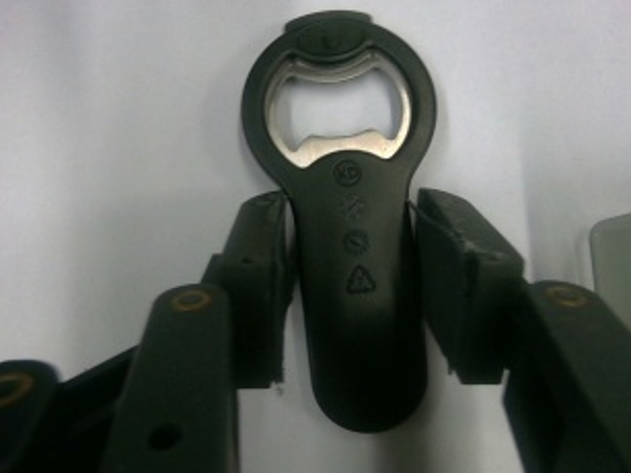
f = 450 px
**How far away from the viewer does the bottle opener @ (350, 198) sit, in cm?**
About 9.1 centimeters from the camera.

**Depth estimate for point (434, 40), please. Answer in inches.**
4.6 inches from the camera.

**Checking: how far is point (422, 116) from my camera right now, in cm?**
Roughly 10.6 centimeters from the viewpoint.

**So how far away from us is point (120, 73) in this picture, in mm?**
Approximately 117 millimeters.

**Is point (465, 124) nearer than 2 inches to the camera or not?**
Nope.

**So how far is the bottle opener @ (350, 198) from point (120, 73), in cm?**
Around 7.3 centimeters, point to point.

